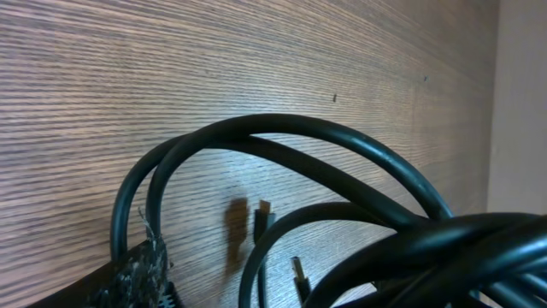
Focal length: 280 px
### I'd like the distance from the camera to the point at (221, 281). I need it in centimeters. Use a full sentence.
In camera coordinates, the point at (221, 281) has a depth of 15.9 centimeters.

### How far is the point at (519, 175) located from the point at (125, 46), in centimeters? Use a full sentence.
The segment joining the point at (519, 175) and the point at (125, 46) has a length of 79.2 centimeters.

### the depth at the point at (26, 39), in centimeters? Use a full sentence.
Seen from the camera, the point at (26, 39) lies at a depth of 9.6 centimeters.

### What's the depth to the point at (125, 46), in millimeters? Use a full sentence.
The estimated depth of the point at (125, 46) from the camera is 117 millimeters.

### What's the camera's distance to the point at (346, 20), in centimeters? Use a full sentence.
Along the camera's viewing axis, the point at (346, 20) is 22.3 centimeters out.

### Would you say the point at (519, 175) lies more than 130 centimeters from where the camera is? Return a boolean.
false

